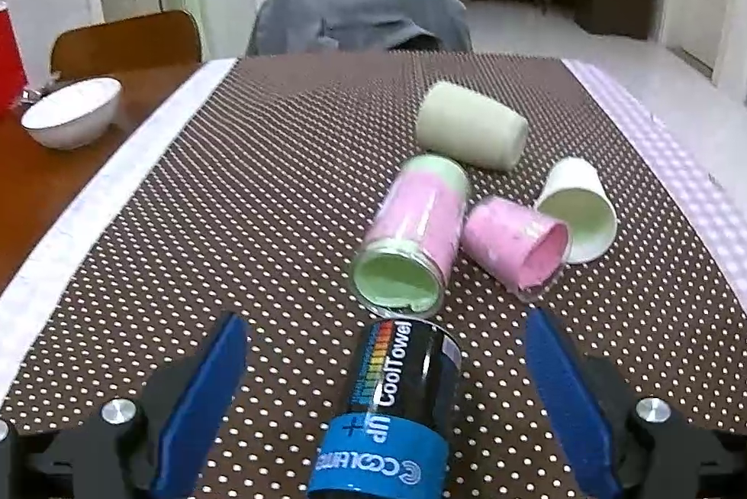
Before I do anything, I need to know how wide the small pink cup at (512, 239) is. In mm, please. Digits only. 58
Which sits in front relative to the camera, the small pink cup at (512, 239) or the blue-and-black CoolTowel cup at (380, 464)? blue-and-black CoolTowel cup
